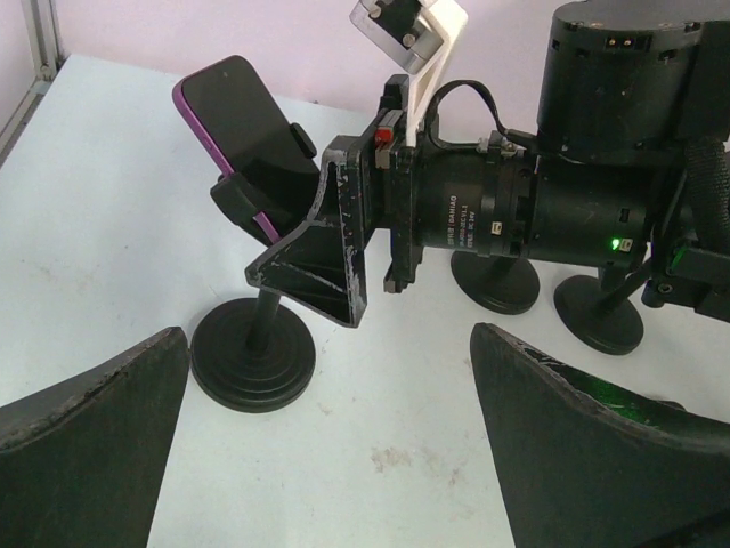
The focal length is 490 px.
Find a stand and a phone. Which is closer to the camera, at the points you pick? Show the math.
Stand: at (253, 351), depth ≈ 43.4 cm
Phone: at (227, 105), depth ≈ 27.5 cm
Compare the depths: 27.5 < 43.4
Closer: phone
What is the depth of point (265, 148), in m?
0.290
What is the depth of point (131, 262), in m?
0.481
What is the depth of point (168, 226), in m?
0.521
